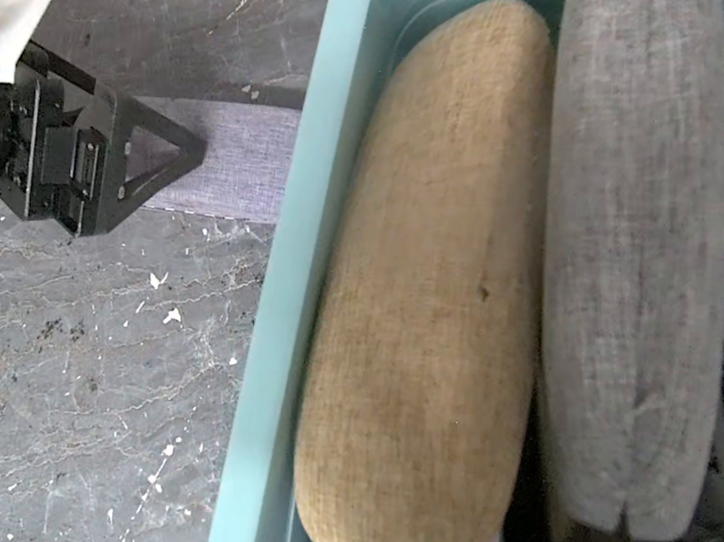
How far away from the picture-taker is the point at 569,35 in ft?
0.515

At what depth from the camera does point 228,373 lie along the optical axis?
0.346m

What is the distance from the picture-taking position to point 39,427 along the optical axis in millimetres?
348

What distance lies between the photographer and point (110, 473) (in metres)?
0.340

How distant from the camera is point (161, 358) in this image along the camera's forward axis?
35.1 cm

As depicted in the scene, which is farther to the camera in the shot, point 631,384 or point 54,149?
point 54,149

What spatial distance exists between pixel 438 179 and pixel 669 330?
5.8cm

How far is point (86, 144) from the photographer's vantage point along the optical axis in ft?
0.837

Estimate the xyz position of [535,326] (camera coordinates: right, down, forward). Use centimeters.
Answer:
(4.0, 1.2, 16.0)

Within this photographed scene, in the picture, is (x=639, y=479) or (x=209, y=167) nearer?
(x=639, y=479)

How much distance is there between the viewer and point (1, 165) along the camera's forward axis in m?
0.261

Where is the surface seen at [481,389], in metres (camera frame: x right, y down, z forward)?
(0.025, 0.025, 0.146)

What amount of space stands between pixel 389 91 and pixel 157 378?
228mm

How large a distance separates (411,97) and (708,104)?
0.232 ft

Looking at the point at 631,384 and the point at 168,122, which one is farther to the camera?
the point at 168,122

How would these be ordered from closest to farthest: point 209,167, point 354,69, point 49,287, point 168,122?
point 354,69
point 168,122
point 209,167
point 49,287

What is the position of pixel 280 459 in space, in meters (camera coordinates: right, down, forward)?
(-0.024, 0.049, 0.170)

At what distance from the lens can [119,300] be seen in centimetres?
36.1

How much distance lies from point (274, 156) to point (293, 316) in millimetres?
178

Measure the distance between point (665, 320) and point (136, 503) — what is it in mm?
296

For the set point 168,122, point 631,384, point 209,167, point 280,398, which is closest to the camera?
point 631,384

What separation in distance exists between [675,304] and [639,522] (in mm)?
43

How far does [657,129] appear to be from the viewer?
5.65 inches
